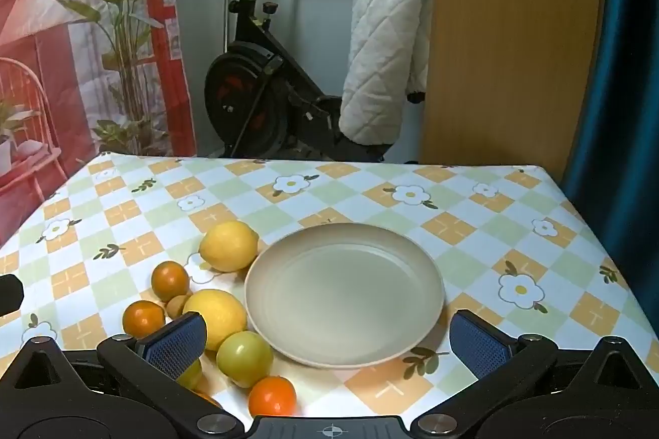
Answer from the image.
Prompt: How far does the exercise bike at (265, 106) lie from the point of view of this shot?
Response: 134.3 cm from the camera.

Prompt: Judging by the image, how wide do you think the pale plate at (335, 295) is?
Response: About 19.3 cm, judging by the image.

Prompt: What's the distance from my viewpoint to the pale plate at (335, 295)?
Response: The depth is 37.9 cm.

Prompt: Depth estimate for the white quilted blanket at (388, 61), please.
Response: Looks like 80.9 cm.

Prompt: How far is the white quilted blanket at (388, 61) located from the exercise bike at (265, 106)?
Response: It's about 65.7 cm.

